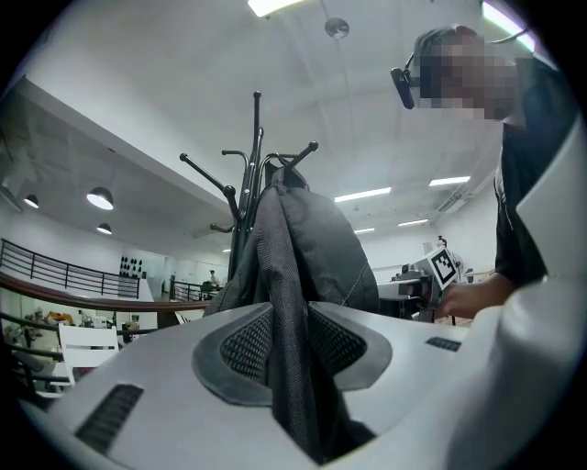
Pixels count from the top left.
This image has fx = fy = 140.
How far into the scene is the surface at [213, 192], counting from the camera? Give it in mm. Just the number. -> 1494
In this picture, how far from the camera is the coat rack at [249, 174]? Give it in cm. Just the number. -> 36.3
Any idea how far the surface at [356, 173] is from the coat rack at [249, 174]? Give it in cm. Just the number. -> 356.6
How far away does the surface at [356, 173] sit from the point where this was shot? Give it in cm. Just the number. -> 313.3
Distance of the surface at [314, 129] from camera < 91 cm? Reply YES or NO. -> NO
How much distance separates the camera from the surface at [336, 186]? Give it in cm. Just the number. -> 364.5
